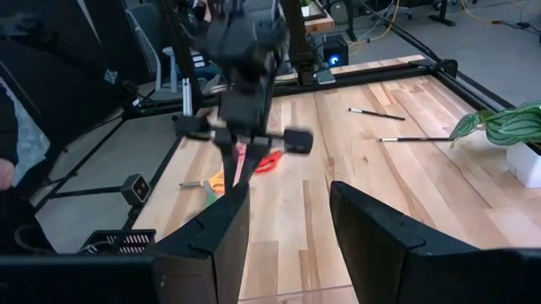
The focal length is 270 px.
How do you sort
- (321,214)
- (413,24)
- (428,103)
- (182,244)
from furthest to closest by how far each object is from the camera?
(413,24), (428,103), (321,214), (182,244)

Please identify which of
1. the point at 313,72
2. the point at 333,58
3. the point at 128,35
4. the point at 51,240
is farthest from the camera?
the point at 128,35

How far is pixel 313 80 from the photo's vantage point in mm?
865

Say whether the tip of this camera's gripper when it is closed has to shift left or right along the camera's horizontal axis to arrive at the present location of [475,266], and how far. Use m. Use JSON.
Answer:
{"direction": "right", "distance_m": 0.023}

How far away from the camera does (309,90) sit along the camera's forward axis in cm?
85.8

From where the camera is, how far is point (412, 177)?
482 millimetres

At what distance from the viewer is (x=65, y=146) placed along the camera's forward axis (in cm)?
269.6

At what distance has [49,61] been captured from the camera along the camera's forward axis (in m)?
2.558

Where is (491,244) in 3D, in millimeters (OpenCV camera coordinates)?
(292, 124, 358)

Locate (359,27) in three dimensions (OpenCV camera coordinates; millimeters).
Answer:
(1462, -1987, 4435)

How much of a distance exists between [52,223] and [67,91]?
1.495 m

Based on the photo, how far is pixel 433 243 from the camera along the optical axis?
62mm

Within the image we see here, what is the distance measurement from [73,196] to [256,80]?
2.337m

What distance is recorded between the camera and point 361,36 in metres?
4.047

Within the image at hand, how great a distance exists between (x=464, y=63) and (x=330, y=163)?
3.129 m

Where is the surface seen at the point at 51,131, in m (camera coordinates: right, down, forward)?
(-2.033, -0.177, 2.556)

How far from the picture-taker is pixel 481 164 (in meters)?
0.478

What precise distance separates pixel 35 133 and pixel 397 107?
111.62 inches

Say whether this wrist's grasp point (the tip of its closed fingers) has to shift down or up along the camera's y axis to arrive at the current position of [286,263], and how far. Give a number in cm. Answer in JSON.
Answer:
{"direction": "down", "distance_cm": 14.2}

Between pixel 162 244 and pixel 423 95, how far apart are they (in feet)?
2.618

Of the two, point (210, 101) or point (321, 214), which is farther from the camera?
point (210, 101)

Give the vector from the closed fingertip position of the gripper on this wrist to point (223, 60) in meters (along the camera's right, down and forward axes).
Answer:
(-0.062, -0.121, 0.204)

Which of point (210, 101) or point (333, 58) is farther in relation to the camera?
point (333, 58)

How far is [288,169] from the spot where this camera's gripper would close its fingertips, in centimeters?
45.7

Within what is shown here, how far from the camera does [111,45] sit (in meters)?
3.356

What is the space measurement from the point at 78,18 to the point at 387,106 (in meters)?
3.493

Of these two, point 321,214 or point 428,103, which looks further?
point 428,103
